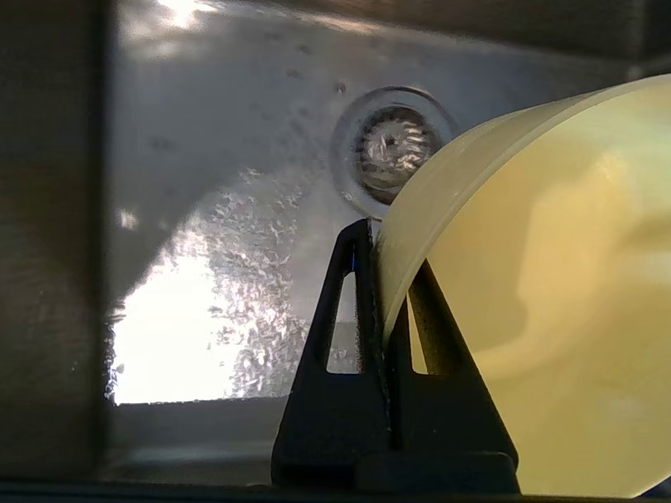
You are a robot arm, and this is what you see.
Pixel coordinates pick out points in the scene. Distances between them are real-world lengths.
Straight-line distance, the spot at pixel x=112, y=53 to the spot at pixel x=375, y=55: 7.6 inches.
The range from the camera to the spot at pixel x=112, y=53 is 12.3 inches.
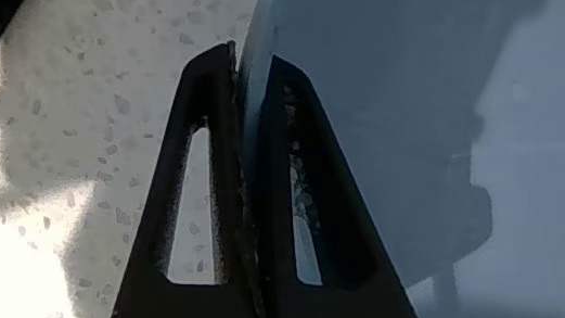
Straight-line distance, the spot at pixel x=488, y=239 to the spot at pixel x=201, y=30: 3.7 inches.
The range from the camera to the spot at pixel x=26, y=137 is 6.8 inches.
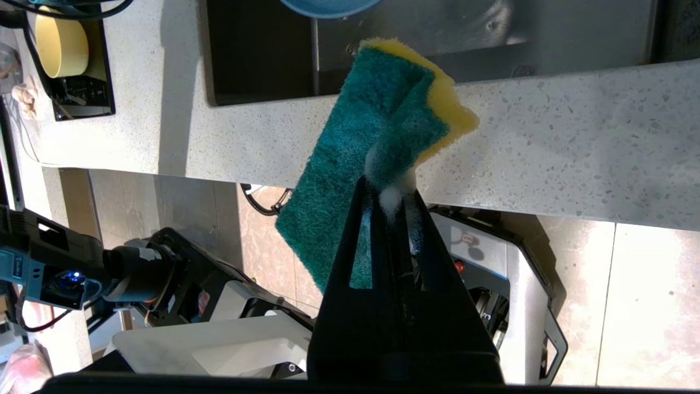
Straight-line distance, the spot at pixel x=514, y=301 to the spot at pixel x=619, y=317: 13.2 inches.
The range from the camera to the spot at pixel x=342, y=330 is 2.8 inches.
